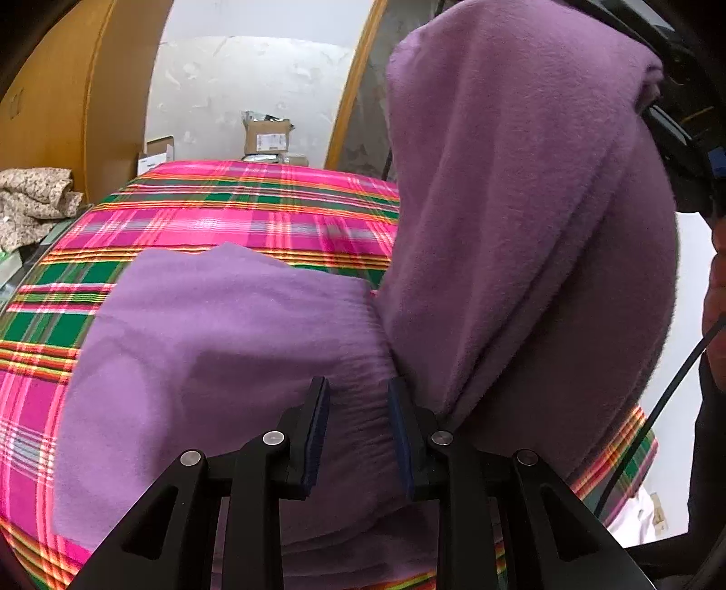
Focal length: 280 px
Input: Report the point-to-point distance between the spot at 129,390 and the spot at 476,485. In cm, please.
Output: 15.4
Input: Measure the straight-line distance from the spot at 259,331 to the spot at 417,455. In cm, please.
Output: 11.1
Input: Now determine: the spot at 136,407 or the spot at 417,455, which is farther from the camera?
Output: spot at 136,407
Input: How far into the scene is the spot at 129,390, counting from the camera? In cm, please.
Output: 10.3
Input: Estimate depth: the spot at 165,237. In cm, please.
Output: 24.5
